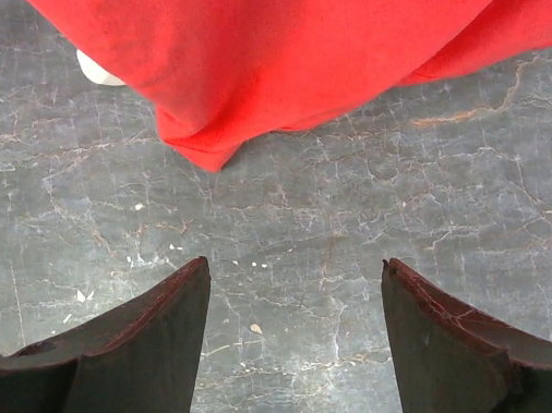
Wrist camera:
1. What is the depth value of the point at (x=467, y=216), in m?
0.321 meters
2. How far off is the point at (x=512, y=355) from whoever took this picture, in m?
0.067 meters
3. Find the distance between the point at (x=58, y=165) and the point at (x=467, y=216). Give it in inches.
12.2 inches
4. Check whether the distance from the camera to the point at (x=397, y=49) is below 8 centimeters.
No
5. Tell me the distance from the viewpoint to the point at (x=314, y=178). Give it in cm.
32.2 centimeters
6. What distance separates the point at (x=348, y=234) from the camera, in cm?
31.7 centimeters
